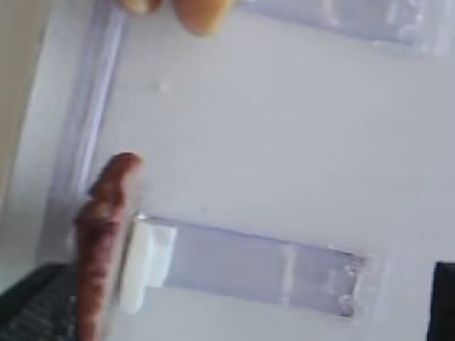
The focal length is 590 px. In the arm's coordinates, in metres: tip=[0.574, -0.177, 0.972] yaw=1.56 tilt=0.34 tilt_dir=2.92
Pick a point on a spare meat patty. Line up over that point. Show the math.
Spare meat patty: pixel (101, 256)
Spot straight below the gripper: (224, 213)
Offset right in the picture ≈ -0.047 m
Offset up in the picture ≈ -0.006 m
Picture right, in the arm's axes = (cos(yaw), sin(yaw)) = (cos(1.56), sin(1.56)) = (0.011, 1.000)
Picture up, in the arm's axes = (-sin(yaw), cos(yaw)) = (-1.000, 0.011)
Move = offset right · picture right + offset up · picture up = -0.047 · (0.011, 1.000) + (-0.006) · (-1.000, 0.011) = (0.005, -0.047) m
Goal = tip + move = (0.574, -0.177) + (0.005, -0.047) = (0.579, -0.224) m
Length of the move = √(0.005² + (-0.047)²) = 0.047 m
Lined up to begin with (within 0.02 m)? 0.047 ≥ 0.02, so no
